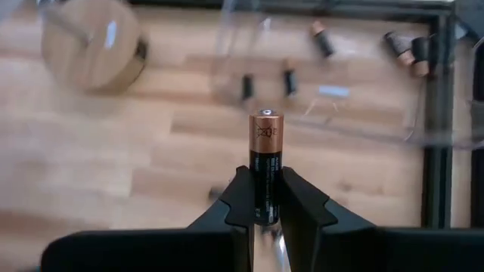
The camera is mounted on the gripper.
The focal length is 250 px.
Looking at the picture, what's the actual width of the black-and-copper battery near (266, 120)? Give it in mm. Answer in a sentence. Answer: A grasp on the black-and-copper battery near (266, 120) requires a jaw opening of about 13 millimetres.
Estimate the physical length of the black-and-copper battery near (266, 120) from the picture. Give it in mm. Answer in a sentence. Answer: The length of the black-and-copper battery near (266, 120) is about 46 millimetres.
